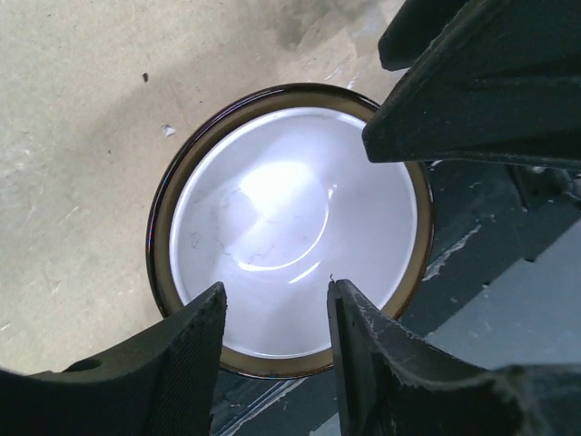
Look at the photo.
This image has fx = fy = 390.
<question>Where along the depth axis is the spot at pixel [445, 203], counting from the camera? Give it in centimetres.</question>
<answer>26.0</answer>
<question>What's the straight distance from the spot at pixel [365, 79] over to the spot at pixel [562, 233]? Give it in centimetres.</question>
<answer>21.3</answer>
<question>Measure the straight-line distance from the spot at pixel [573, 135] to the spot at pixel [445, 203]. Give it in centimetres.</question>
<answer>16.5</answer>
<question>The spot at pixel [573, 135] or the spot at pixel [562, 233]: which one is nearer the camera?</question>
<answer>spot at pixel [573, 135]</answer>
